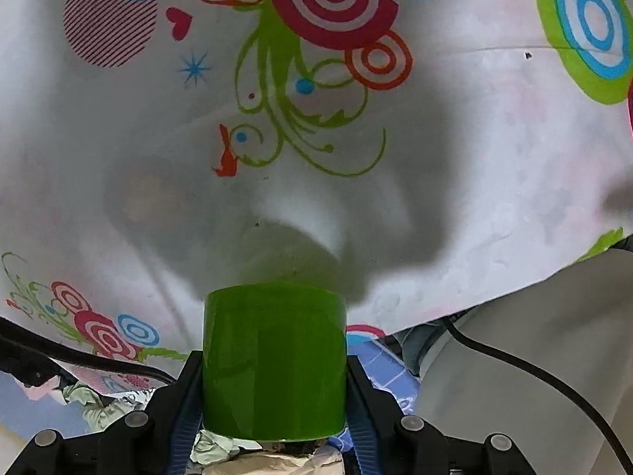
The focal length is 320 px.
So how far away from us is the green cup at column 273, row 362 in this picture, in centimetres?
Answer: From where the picture was taken, the green cup at column 273, row 362 is about 8.6 cm away.
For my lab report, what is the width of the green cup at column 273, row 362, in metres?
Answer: The width of the green cup at column 273, row 362 is 0.045 m.
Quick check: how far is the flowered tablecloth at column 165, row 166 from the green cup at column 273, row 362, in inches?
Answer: distance from the flowered tablecloth at column 165, row 166 to the green cup at column 273, row 362 is roughly 2.8 in
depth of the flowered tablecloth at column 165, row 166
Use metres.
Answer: The flowered tablecloth at column 165, row 166 appears at a camera distance of 0.096 m.
